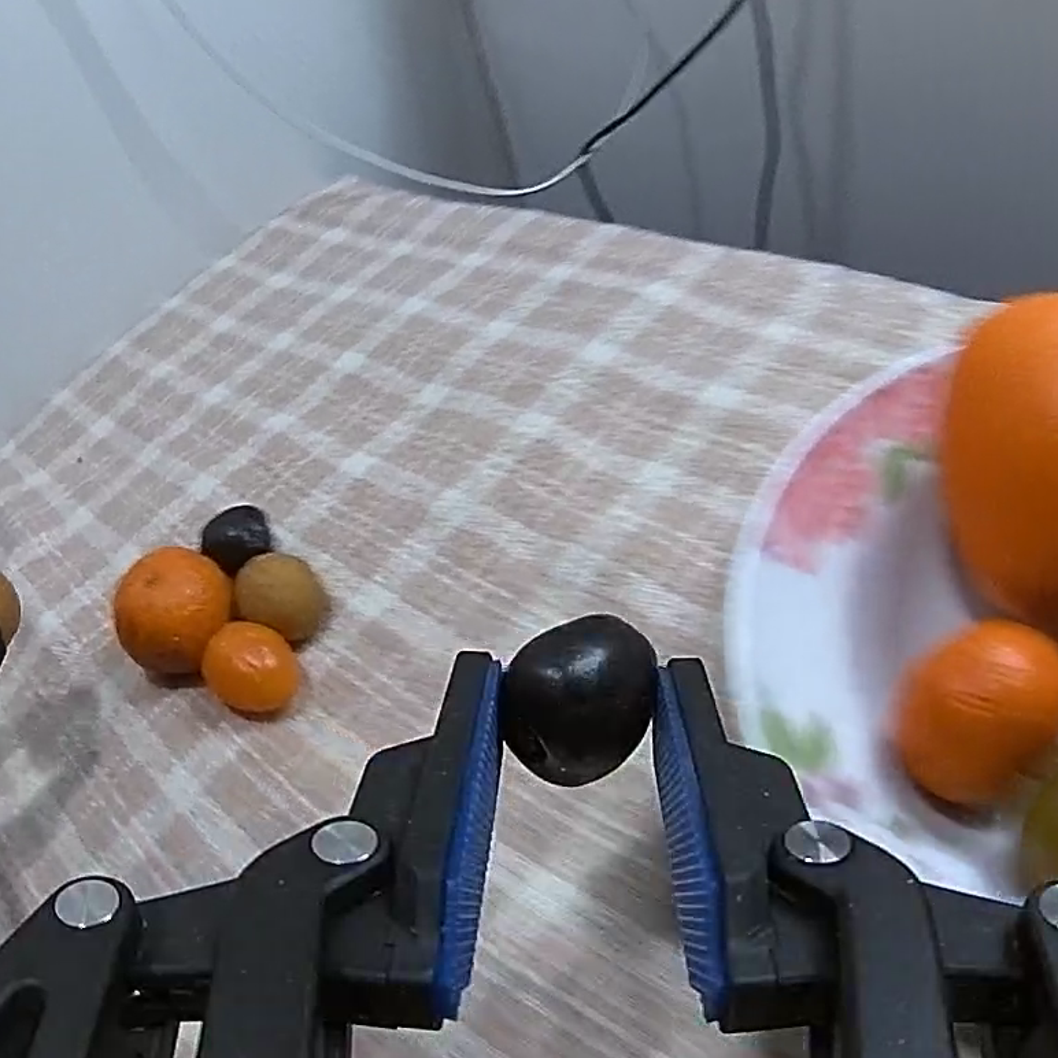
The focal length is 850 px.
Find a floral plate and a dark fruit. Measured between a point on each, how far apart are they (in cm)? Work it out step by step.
Floral plate: pixel (847, 583), depth ≈ 18.5 cm
Dark fruit: pixel (580, 681), depth ≈ 11.4 cm
Difference in the image plane ≈ 6.2 cm
Depth difference = 18.5 − 11.4 = 7.1 cm
Total distance = √(difference in the image plane² + depth difference²) = √(6.2² + 7.1²) = 9.4 cm
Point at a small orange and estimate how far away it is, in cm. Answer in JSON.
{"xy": [984, 700], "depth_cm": 13.7}
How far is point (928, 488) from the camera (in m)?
0.200
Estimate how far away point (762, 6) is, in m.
0.403
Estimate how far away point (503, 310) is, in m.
0.331
